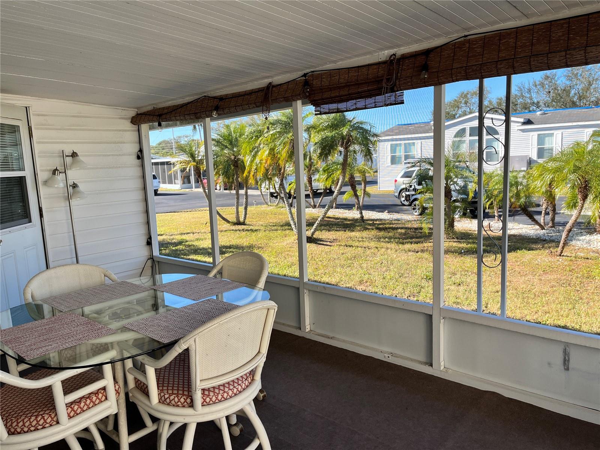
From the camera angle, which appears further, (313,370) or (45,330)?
(313,370)

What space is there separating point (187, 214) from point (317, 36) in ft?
19.1

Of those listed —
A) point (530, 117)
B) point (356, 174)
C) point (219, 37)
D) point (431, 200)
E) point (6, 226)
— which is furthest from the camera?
point (356, 174)

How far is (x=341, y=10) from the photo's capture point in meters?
1.95

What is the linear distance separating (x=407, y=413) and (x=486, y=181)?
5.33 ft

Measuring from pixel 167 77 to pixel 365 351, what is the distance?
104 inches

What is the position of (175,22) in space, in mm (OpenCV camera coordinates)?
(-625, -1019, 2033)

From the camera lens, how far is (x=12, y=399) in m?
1.74

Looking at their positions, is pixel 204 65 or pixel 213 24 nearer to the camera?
pixel 213 24

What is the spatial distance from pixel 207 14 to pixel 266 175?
5.00m

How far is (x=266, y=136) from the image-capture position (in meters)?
6.63

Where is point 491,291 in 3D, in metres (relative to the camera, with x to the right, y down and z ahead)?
(1.69, 0.58, 3.56)

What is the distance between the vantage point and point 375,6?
6.29 feet

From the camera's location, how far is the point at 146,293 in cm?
248

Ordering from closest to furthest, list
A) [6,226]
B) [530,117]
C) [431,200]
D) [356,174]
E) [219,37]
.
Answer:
[219,37] → [530,117] → [6,226] → [431,200] → [356,174]

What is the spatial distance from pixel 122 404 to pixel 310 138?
14.5 feet

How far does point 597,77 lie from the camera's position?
2.61m

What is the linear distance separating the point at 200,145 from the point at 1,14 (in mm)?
5250

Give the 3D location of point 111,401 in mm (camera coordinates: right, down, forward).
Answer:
(-844, 792, 1812)

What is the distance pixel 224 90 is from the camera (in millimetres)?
3736

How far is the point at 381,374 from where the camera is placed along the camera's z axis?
2838mm

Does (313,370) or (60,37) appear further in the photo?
(313,370)

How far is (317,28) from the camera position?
2215mm
